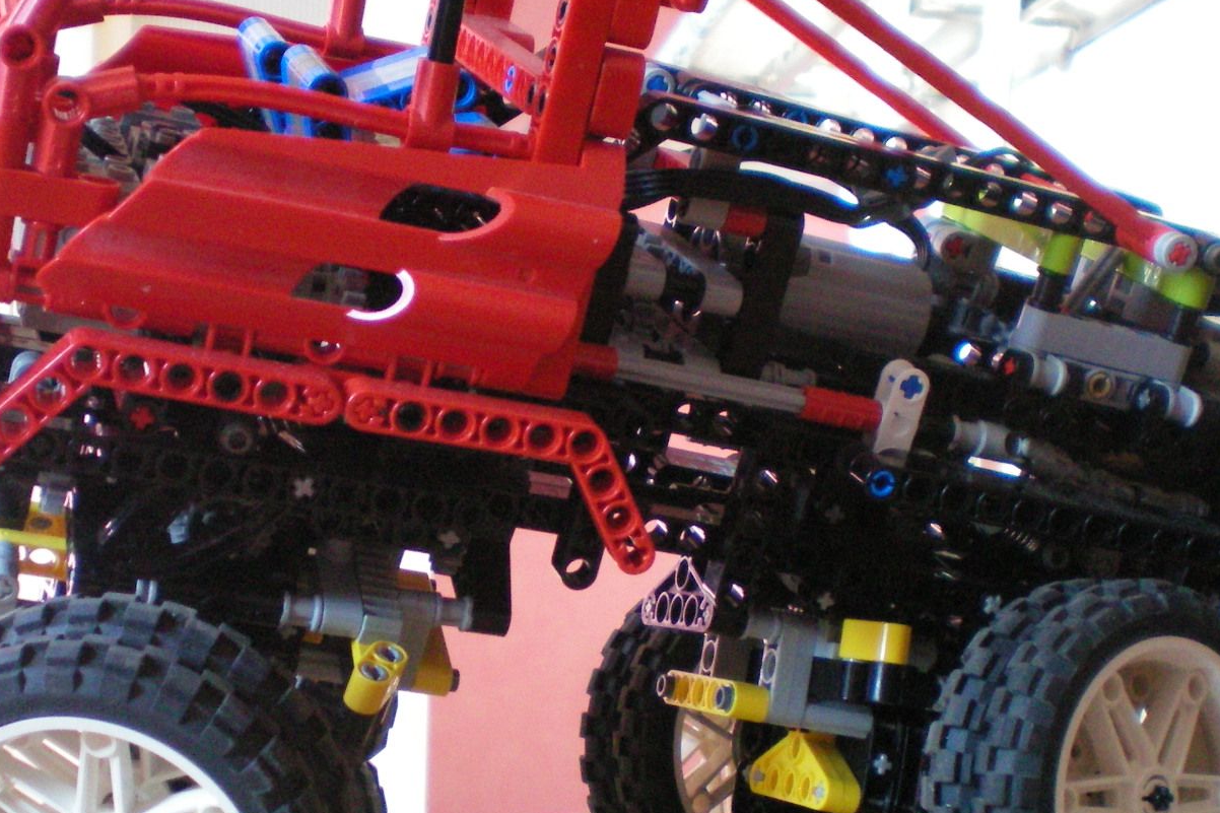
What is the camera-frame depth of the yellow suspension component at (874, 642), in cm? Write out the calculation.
Opposite edges: (838, 638), (911, 645)
Actual size across the line of sight ≈ 1.5 cm
Apparent size = √((911 - 838)² + (645 - 638)²) = 73 px
Focal length ≈ 2280 px
Depth = focal length · actual size / apparent size = 2280 · 1.5 / 73 = 46.8 cm
